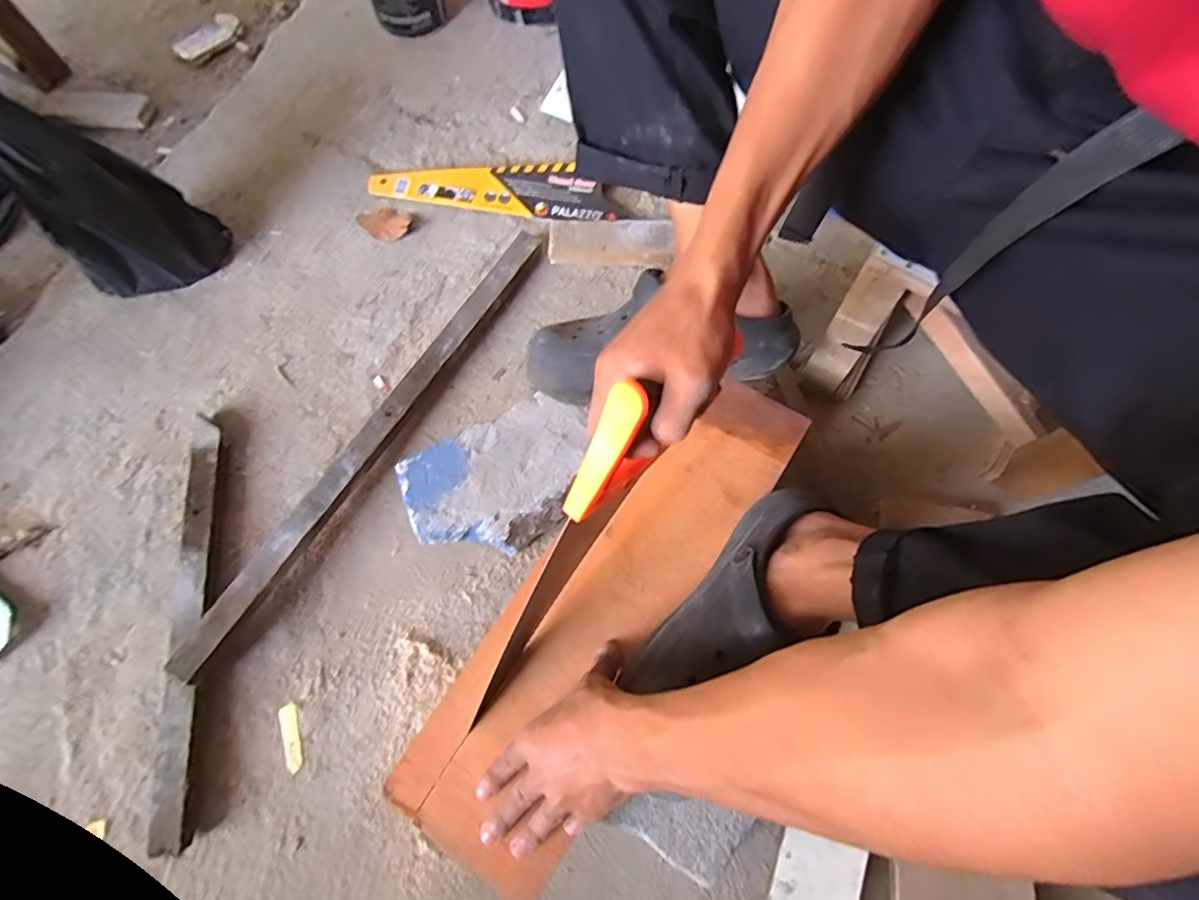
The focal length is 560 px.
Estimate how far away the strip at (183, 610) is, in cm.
54.9
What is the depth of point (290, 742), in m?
0.526
